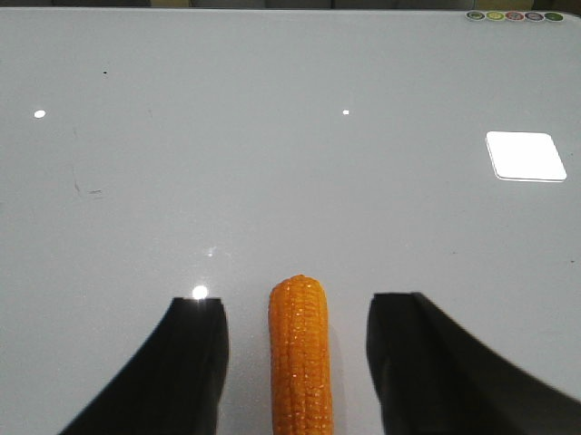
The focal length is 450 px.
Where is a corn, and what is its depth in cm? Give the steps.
Position in the image: (297, 308)
Edges: (272, 356), (329, 354)
Size in pixels = √((329 - 272)² + (356 - 354)²) = 57 px
True size ≈ 3.9 cm
Depth = focal length × true size / size in pixels = 450 × 3.9 / 57 = 30.8 cm
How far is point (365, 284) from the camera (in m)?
0.38
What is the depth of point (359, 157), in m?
0.48
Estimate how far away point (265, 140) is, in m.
0.51
